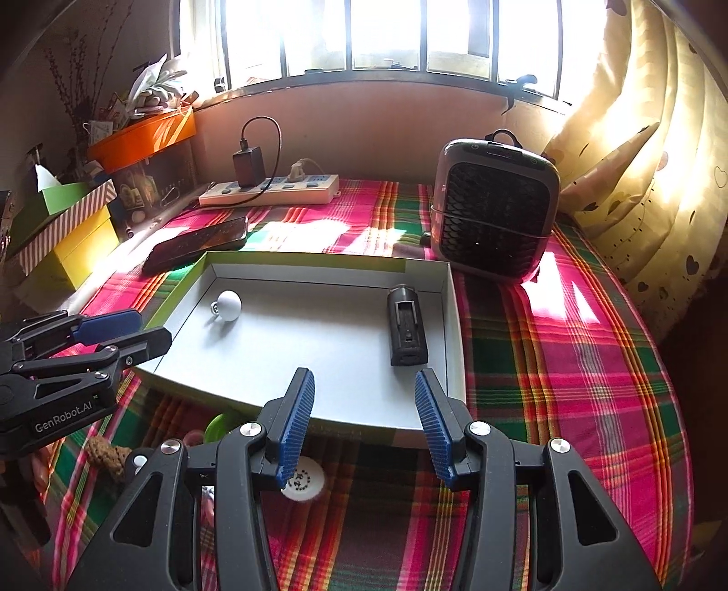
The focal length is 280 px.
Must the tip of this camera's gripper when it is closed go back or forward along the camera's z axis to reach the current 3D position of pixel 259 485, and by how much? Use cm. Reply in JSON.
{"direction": "back", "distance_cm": 6.5}

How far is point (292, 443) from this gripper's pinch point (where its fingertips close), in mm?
55

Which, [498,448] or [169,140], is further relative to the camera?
[169,140]

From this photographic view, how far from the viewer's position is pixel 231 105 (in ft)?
1.489

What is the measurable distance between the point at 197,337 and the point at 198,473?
18.7 cm

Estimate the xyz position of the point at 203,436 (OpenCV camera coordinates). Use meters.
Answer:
(-0.098, 0.082, 0.140)

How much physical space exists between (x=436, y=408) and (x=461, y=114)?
20.67 inches

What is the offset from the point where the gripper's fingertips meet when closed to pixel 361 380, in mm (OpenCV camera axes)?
(-2, 16, 61)

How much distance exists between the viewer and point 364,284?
254 millimetres

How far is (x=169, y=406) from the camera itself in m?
0.170

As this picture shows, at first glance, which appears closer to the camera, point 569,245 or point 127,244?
point 569,245

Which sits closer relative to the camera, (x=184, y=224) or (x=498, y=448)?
(x=498, y=448)

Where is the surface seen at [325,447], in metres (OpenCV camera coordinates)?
(-0.022, 0.088, 0.156)

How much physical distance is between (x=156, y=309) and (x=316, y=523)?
26.8 cm

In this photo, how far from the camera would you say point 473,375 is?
0.191 metres

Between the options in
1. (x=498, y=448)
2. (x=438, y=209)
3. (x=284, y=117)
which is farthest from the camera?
(x=284, y=117)

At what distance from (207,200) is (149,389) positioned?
37.2 cm

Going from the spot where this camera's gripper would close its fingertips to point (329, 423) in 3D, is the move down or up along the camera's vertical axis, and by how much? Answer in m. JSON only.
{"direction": "down", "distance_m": 0.025}

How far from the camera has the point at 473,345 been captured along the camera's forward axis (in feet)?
0.692

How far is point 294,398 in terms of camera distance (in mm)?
94

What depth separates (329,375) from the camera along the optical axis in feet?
0.635

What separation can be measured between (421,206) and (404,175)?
153 mm

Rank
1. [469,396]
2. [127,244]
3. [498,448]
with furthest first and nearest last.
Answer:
[127,244], [469,396], [498,448]

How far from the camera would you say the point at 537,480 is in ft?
0.197

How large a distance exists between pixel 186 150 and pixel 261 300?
0.527 m

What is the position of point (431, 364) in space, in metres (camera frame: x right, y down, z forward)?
(0.050, 0.043, 0.196)

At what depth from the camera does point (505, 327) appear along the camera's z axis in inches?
8.75
